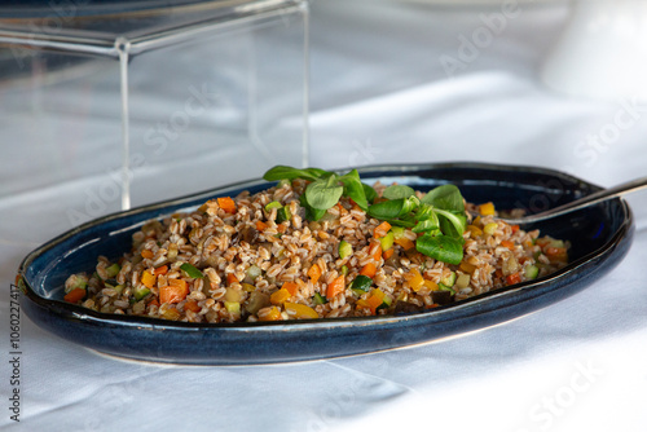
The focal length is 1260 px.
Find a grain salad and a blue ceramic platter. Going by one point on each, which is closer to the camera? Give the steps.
Grain salad: at (317, 252), depth ≈ 73.5 cm
Blue ceramic platter: at (335, 334), depth ≈ 66.6 cm
Depths: 66.6 < 73.5
Closer: blue ceramic platter
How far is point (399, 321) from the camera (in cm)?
67.3
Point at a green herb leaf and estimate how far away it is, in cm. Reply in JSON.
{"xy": [440, 248], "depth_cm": 73.5}
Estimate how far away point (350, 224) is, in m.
0.745
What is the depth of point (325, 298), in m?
0.719
